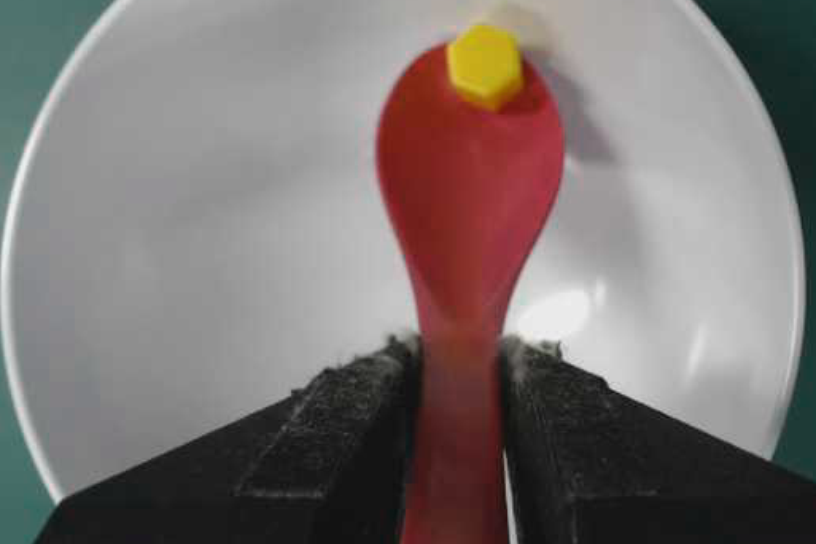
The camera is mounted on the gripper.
Ignore everything else; how wide is the block? -> about 15 millimeters
Find which of the spoon and the bowl lies farther from the camera. -> the bowl
How far back from the lens is the block? -> about 197 millimeters
